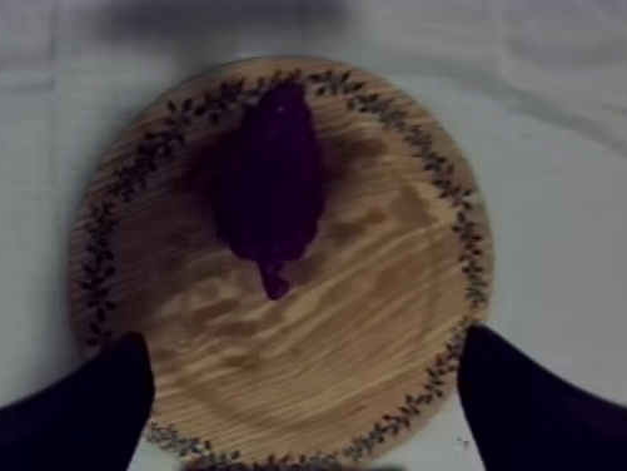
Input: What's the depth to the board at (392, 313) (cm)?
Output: 35 cm.
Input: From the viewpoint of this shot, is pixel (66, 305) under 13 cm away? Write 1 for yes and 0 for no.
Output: 0
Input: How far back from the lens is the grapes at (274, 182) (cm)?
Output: 27 cm.
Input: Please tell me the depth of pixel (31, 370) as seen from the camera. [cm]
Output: 29 cm.
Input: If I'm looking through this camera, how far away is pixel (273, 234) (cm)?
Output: 28 cm.
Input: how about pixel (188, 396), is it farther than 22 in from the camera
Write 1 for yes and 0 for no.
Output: 0
